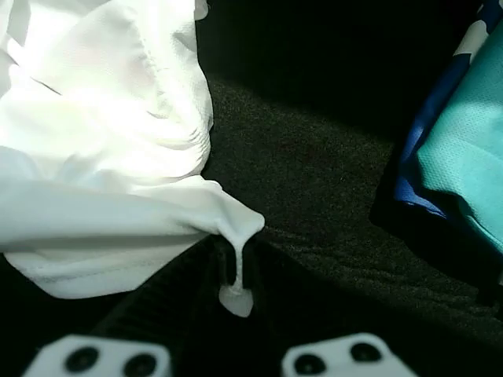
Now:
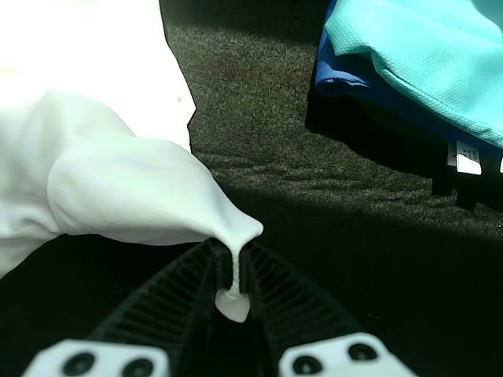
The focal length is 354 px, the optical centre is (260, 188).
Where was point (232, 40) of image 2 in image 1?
[314, 124]
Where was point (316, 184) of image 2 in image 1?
[368, 273]
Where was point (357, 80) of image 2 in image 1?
[438, 211]
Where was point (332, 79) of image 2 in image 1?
[413, 203]
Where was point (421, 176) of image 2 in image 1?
[469, 284]
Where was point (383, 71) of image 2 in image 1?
[468, 216]
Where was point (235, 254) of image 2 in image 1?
moved
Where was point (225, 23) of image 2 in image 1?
[311, 106]
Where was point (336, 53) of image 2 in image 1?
[424, 186]
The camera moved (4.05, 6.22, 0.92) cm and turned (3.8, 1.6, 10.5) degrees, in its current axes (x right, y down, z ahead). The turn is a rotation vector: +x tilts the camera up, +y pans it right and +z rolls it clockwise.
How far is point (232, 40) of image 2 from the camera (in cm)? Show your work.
Match in image 1: (314, 124)
Lens distortion: small
Corrected for the turn = (314, 124) rotated by (-3.8, -1.6, -10.5) degrees = (293, 140)
Parallax in y = 140 − 40 = 100 px
Pixels from centre = 140 − 188 = -48 px
Depth = (focal length × move down − pixels from centre × move ahead) ÷ parallax = (354 × 6.22 − (-48) × 0.92) ÷ 100 = (2201.88 − (-44.16)) ÷ 100 = 2246.04 ÷ 100 = 22.5 cm
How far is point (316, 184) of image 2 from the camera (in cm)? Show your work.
Match in image 1: (368, 273)
Lens distortion: small
Corrected for the turn = (368, 273) rotated by (-3.8, -1.6, -10.5) degrees = (375, 277)
Parallax in y = 277 − 184 = 93 px
Pixels from centre = 277 − 188 = 89 px
Depth = (focal length × move down − pixels from centre × move ahead) ÷ parallax = (354 × 6.22 − 89 × 0.92) ÷ 93 = (2201.88 − 81.88) ÷ 93 = 2120 ÷ 93 = 22.8 cm
